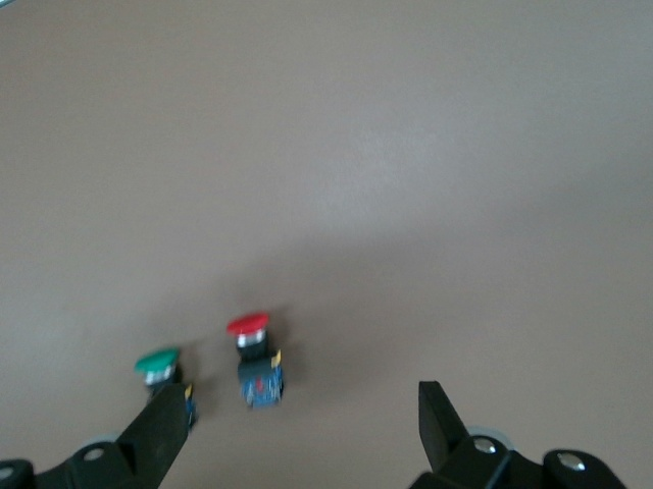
Direction to move the gripper sideways, away from the red button at 256,357: right.
In the image, the sideways direction away from the green button at 161,366 for the gripper is right.
